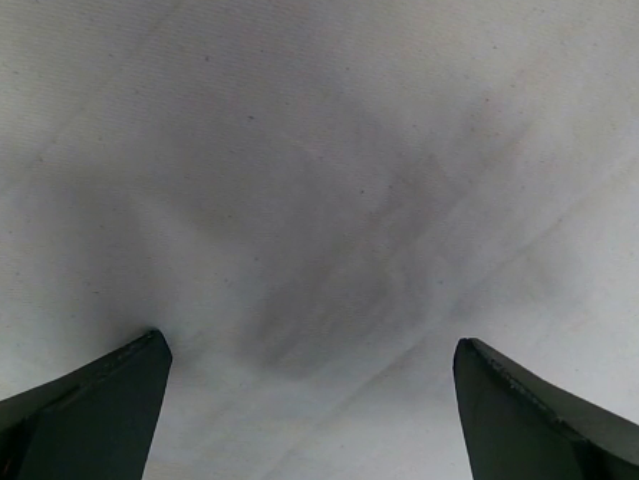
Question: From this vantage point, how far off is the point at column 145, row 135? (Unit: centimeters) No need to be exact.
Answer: Around 12 centimeters.

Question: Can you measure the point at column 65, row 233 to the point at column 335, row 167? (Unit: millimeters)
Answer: Approximately 64 millimeters.

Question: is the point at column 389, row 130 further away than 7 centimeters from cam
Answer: yes

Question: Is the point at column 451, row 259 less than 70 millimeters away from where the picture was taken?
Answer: no

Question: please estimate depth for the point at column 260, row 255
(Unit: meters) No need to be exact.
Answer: Looks like 0.14 meters.

